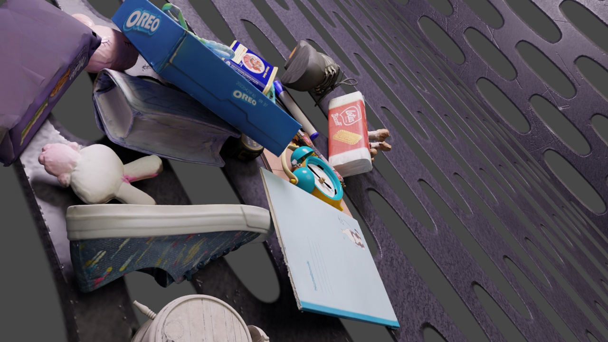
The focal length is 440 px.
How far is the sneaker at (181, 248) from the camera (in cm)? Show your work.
Opposite edges: (67, 238), (272, 230)
Actual span across the line of sight ~ 20.9 cm
Span in pixels = sqrt((272 - 67)**2 + (238 - 230)**2) = 205 px
Distance from the camera = focal length * actual span / span in pixels = 440 * 20.9 / 205 = 44.9 cm
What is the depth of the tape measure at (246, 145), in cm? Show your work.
Opposite edges: (227, 140), (255, 158)
Actual span across the line of sight ~ 5.0 cm
Span in pixels = sqrt((255 - 227)**2 + (158 - 140)**2) = 33 px
Distance from the camera = focal length * actual span / span in pixels = 440 * 5.0 / 33 = 66.7 cm
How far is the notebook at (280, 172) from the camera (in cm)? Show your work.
Opposite edges: (282, 152), (351, 216)
Actual span across the line of sight ~ 15.7 cm
Span in pixels = sqrt((351 - 282)**2 + (216 - 152)**2) = 94 px
Distance from the camera = focal length * actual span / span in pixels = 440 * 15.7 / 94 = 73.5 cm
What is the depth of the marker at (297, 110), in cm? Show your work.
Opposite edges: (273, 82), (315, 138)
Actual span across the line of sight ~ 13.7 cm
Span in pixels = sqrt((315 - 273)**2 + (138 - 82)**2) = 70 px
Distance from the camera = focal length * actual span / span in pixels = 440 * 13.7 / 70 = 86.1 cm
